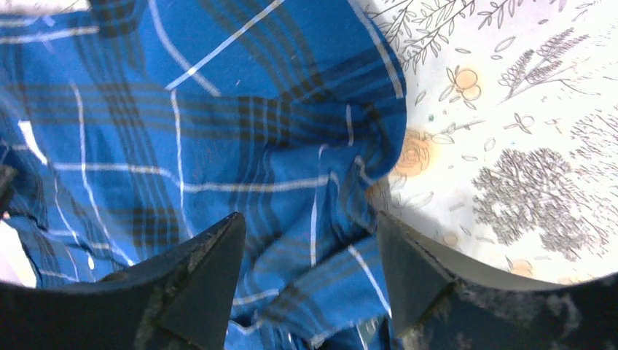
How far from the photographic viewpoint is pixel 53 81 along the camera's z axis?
264 mm

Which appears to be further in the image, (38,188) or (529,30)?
(38,188)

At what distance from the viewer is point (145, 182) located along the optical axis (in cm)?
26.7

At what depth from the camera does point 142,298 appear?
0.06 m

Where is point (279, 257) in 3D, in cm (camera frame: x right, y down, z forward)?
(-2.2, 5.3, 21.4)

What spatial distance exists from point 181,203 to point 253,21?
141mm

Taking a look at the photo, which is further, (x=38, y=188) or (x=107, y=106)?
(x=38, y=188)

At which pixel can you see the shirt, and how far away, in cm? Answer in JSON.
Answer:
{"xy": [218, 124], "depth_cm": 20.6}

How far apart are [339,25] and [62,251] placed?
0.51 metres

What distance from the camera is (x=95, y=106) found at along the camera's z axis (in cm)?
25.4

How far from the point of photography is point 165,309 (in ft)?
0.23

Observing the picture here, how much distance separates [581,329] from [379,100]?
15.3cm

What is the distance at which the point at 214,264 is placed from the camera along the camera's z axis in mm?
104

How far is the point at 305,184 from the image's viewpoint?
7.63 inches

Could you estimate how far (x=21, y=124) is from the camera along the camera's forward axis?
0.33m

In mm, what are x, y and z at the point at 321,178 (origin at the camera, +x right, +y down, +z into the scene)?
(6, 0, 190)

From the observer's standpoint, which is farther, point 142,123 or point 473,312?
point 142,123

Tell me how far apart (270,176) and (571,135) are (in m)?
0.16
